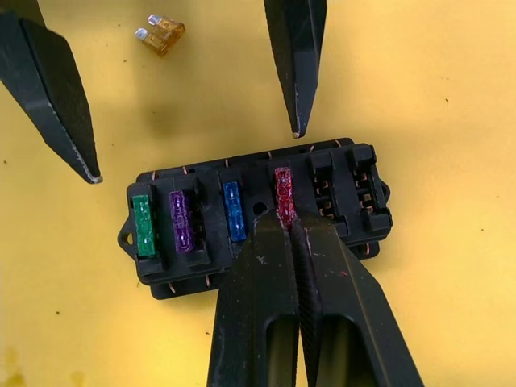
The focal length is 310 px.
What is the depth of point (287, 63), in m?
0.101
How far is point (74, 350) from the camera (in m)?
0.124
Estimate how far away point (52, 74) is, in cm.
9.1
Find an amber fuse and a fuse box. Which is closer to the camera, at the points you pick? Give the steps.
Amber fuse: at (160, 35), depth ~ 14.7 cm
Fuse box: at (212, 211), depth ~ 11.8 cm
Depths: 11.8 < 14.7
Answer: fuse box
